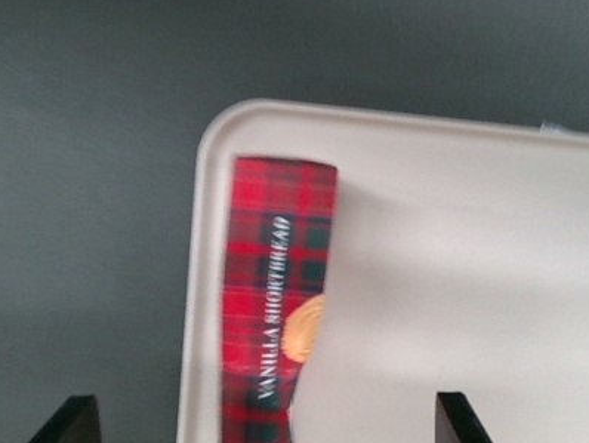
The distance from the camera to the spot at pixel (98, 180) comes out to 12.1 inches.
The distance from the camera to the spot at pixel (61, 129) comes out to 12.0 inches.
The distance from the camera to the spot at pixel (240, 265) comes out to 8.5 inches.
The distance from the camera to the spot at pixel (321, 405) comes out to 12.9 inches.
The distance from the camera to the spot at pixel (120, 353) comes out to 12.4 inches.
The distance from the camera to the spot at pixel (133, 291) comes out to 12.4 inches.
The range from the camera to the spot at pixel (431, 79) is 12.8 inches.
